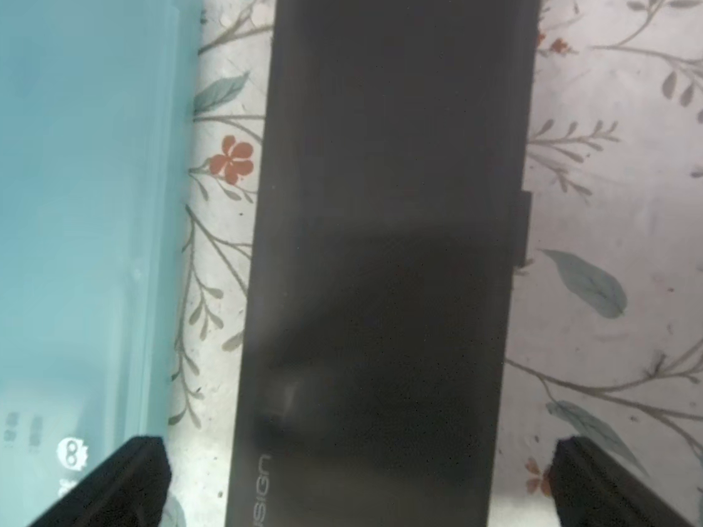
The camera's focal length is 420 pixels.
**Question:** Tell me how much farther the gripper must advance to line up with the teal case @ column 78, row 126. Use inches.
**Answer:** 3 in.

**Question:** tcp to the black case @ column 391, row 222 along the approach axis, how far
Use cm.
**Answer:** 4 cm.

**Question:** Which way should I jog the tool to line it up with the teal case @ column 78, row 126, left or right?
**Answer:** Left.

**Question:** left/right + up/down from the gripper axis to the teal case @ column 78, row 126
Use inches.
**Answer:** Left: 4 in, up: 2 in.

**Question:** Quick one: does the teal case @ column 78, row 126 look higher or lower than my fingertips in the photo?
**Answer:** Higher.

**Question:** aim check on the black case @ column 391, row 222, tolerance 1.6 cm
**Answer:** No.

